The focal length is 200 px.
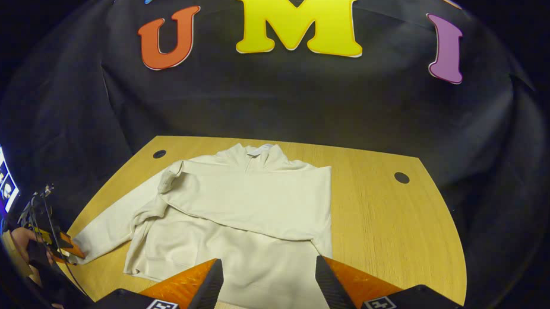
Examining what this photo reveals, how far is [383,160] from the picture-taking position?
0.581 metres

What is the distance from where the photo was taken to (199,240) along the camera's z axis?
0.957ft

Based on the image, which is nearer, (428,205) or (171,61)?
(428,205)

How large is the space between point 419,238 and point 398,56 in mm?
562

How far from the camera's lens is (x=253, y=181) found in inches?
18.95

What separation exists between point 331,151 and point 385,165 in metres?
0.196

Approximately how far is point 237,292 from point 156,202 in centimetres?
29.2

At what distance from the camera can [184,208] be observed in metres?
0.381

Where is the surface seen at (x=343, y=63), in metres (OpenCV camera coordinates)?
(0.195, -0.303, 0.465)

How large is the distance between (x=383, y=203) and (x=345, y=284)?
40.8 cm

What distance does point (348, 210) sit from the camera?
1.319 feet

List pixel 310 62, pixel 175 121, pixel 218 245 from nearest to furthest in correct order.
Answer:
pixel 218 245
pixel 310 62
pixel 175 121

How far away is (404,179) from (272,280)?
503mm

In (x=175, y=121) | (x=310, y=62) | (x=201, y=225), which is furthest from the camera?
(x=175, y=121)

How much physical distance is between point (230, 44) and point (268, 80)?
0.188m

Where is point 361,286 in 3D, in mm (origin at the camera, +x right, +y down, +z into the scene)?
(54, 87, 78)

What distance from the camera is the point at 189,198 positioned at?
0.413 m

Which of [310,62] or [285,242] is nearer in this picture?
[285,242]

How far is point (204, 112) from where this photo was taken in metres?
0.659

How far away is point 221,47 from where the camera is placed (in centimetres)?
49.6

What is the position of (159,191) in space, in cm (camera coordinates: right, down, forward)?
(-27.2, 9.2, 37.9)

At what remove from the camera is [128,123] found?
0.751 meters

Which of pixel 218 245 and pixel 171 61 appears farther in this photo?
pixel 171 61
